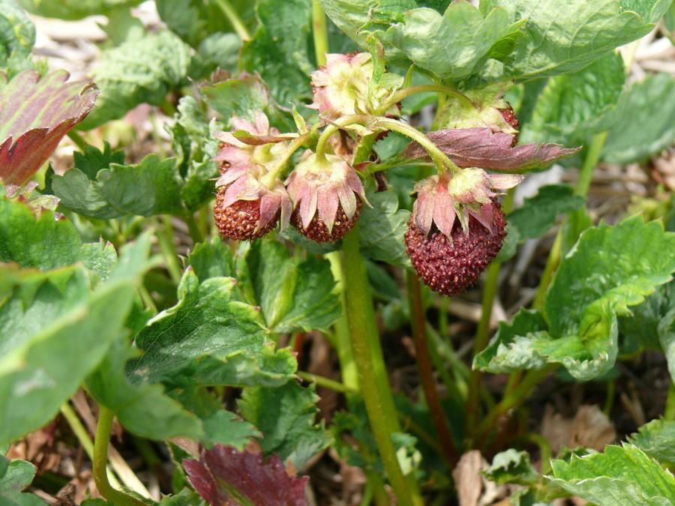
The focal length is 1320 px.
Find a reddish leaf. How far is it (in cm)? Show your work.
Location: (490, 149)
Opposite edges: (411, 143), (577, 151)
Size in the image = sqrt((577 - 411)^2 + (151 - 143)^2) = 166 px
Real size ≈ 3.2 cm
Depth = focal length * real size / size in the image = 1320 * 3.2 / 166 = 25.4 cm
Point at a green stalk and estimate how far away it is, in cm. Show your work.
Location: (484, 332)
Opposite edges: (466, 433), (511, 188)
Size in the image = sqrt((511 - 466)^2 + (433 - 188)^2) = 249 px
Real size ≈ 6.6 cm
Depth = focal length * real size / size in the image = 1320 * 6.6 / 249 = 35.0 cm
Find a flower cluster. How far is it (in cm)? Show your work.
Location: (340, 191)
Opposite edges: (217, 158), (571, 152)
Size in the image = sqrt((571 - 217)^2 + (158 - 152)^2) = 354 px
Real size ≈ 6.9 cm
Depth = focal length * real size / size in the image = 1320 * 6.9 / 354 = 25.7 cm
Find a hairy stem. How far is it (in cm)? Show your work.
Location: (428, 371)
Opposite edges: (407, 272), (451, 468)
Size in the image = sqrt((451 - 407)^2 + (468 - 272)^2) = 201 px
Real size ≈ 5.1 cm
Depth = focal length * real size / size in the image = 1320 * 5.1 / 201 = 33.5 cm
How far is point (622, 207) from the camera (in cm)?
44.9
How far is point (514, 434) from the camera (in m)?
0.36
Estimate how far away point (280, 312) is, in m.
0.30
